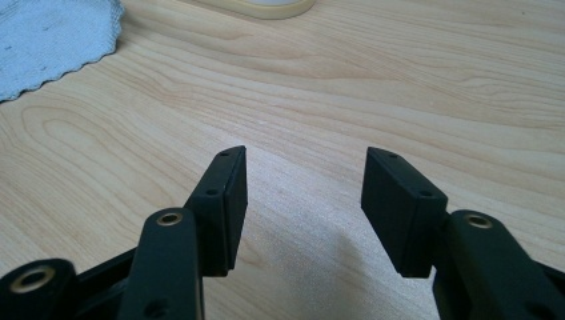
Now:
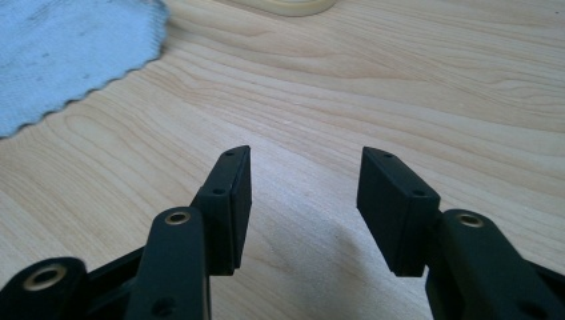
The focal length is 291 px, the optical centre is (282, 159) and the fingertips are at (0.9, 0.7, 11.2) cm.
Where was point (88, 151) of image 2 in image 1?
[66, 155]
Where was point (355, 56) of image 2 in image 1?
[330, 57]
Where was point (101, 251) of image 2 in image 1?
[78, 252]
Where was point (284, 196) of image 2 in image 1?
[258, 194]
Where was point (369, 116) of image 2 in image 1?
[342, 115]
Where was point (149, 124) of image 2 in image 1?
[128, 127]
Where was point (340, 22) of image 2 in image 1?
[318, 24]
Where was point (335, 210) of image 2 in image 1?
[315, 208]
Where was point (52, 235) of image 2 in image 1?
[29, 238]
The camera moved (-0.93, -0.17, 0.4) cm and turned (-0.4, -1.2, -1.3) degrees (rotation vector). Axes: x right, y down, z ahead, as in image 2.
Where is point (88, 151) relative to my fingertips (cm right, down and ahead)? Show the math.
Same point in image 1: (66, 155)
Lens distortion: small
Corrected for the turn = (66, 155) rotated by (0.4, 1.2, 1.3) degrees = (75, 148)
Parallax in x = 75 - 88 = -13 px
Pixels from centre = 75 - 282 = -207 px
Depth = (focal length * move right - pixels from centre * move ahead) / parallax = (291 * (-0.93) - (-207) * 0.4) / (-13) = (-270.63 - (-82.8)) / (-13) = -187.83 / (-13) = 14.4 cm
Right of the camera = (x - centre x) * depth / focal length = (88 - 282) * 14.4 / 291 = -9.6 cm
Down from the camera = (y - centre y) * depth / focal length = (151 - 159) * 14.4 / 291 = -0.4 cm
From the fingertips = (right, down, depth) - fingertips = (-9.6, -0.4, 14.4) - (0.9, 0.7, 11.2) = (-10.5, -1.1, 3.2) cm
Between the fingers? no
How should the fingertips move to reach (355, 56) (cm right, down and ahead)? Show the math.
Same point in image 1: (330, 57)
Lens distortion: small
Corrected for the turn = (330, 57) rotated by (0.4, 1.2, 1.3) degrees = (339, 56)
Parallax in x = 339 - 355 = -16 px
Pixels from centre = 339 - 282 = 57 px
Depth = (focal length * move right - pixels from centre * move ahead) / parallax = (291 * (-0.93) - 57 * 0.4) / (-16) = (-270.63 - 22.8) / (-16) = -293.43 / (-16) = 18.3 cm
Right of the camera = (x - centre x) * depth / focal length = (355 - 282) * 18.3 / 291 = 4.6 cm
Down from the camera = (y - centre y) * depth / focal length = (56 - 159) * 18.3 / 291 = -6.5 cm
From the fingertips = (right, down, depth) - fingertips = (4.6, -6.5, 18.3) - (0.9, 0.7, 11.2) = (3.7, -7.2, 7.1) cm
Between the fingers? no
